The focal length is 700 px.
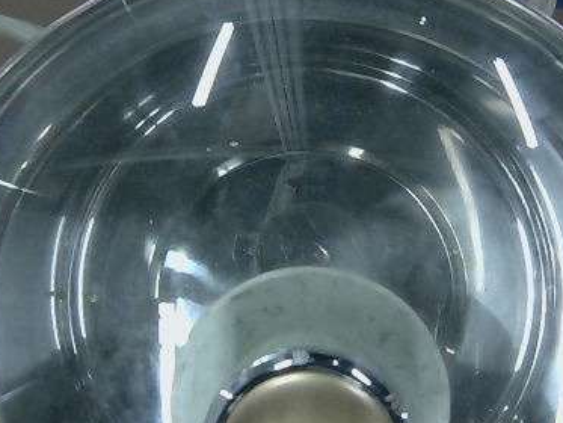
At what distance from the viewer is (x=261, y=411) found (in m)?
0.142

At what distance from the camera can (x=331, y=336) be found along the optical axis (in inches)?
5.87

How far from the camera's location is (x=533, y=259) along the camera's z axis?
0.739 feet

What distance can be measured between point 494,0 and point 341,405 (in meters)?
0.114

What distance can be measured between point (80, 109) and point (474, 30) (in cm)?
11.5

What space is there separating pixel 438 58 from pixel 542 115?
3.5 centimetres

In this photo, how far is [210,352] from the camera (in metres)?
0.159

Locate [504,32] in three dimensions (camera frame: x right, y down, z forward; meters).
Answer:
(0.062, -0.049, 0.188)

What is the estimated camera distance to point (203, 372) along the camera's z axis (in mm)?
157

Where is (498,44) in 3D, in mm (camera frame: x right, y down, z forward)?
(61, -47, 191)

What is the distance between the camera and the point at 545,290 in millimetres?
224

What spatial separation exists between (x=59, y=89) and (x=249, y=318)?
0.300ft

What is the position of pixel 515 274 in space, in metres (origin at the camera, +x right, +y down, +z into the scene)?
(0.079, 0.021, 0.231)

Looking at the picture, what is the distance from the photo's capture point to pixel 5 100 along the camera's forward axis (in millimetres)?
198

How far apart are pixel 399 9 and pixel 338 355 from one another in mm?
103

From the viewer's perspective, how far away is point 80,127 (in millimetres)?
209

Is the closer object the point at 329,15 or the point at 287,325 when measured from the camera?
the point at 287,325

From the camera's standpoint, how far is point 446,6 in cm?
19.0

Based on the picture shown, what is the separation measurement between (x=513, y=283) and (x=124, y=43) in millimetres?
146
